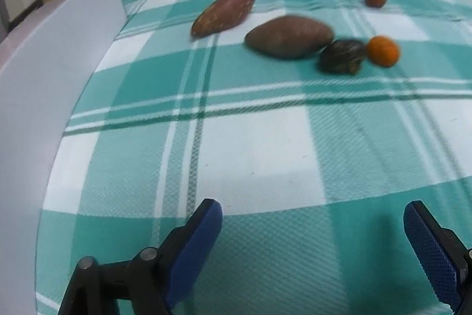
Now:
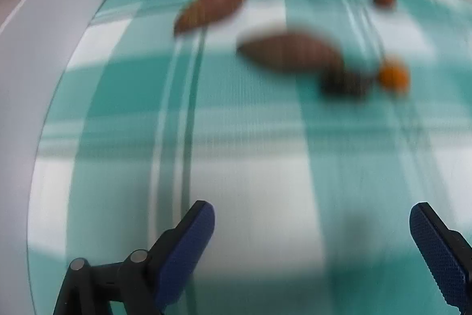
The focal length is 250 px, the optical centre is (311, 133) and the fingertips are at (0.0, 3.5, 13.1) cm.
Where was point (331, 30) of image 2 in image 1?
[326, 21]
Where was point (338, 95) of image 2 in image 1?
[336, 72]
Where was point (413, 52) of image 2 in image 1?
[404, 34]
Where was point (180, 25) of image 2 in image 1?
[195, 28]
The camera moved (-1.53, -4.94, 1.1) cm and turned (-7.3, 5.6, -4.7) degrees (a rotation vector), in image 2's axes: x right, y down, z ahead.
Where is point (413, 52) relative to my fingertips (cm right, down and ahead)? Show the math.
Same point in image 1: (404, 34)
Lens distortion: significant, but it mostly cancels in the depth
Without the rotation = (404, 34) rotated by (7.3, -5.6, 4.7) degrees = (391, 7)
Disparity in y = 7 - 52 = -45 px
Pixels from centre = 7 - 133 = -126 px
Depth = (focal length · move down - pixels from centre · move ahead) / disparity = (250 · (-4.94) - (-126) · 1.1) / (-45) = (-1235 - (-138.6)) / (-45) = -1096.4 / (-45) = 24.4 cm
Right of the camera ≈ 11.1 cm
Down from the camera ≈ -8.8 cm
From the fingertips = (right, down, depth) - fingertips = (11.1, -8.8, 24.4) - (0.0, 3.5, 13.1) = (11.1, -12.3, 11.3) cm
Is that point where the fingertips would close? no
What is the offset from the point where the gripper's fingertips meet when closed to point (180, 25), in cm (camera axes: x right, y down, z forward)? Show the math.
Same point in image 1: (195, 28)
Lens distortion: significant, but it mostly cancels in the depth
Without the rotation = (195, 28) rotated by (7.3, -5.6, 4.7) degrees = (166, -31)
Disparity in y = -31 - 25 = -56 px
Pixels from centre = -31 - 133 = -164 px
Depth = (focal length · move down - pixels from centre · move ahead) / disparity = (250 · (-4.94) - (-164) · 1.1) / (-56) = (-1235 - (-180.4)) / (-56) = -1054.6 / (-56) = 18.8 cm
Right of the camera ≈ -11.8 cm
Down from the camera ≈ -9.8 cm
From the fingertips = (right, down, depth) - fingertips = (-11.8, -9.8, 18.8) - (0.0, 3.5, 13.1) = (-11.8, -13.3, 5.7) cm
Is that point where the fingertips would close? no
